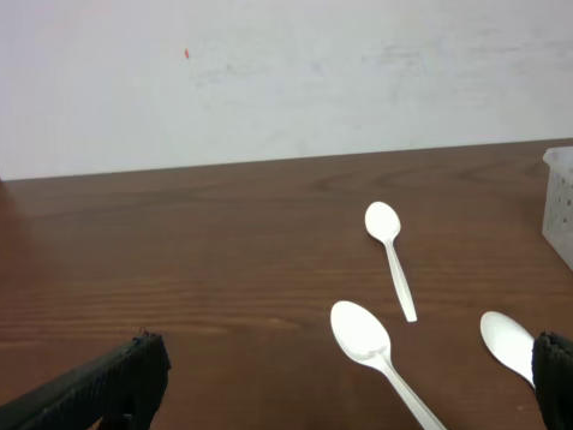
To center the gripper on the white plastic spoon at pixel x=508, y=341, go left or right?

right

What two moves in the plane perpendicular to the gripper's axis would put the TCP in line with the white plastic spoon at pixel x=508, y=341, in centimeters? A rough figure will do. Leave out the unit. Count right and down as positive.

12, 14

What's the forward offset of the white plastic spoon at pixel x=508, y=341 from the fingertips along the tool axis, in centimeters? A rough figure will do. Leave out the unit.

15

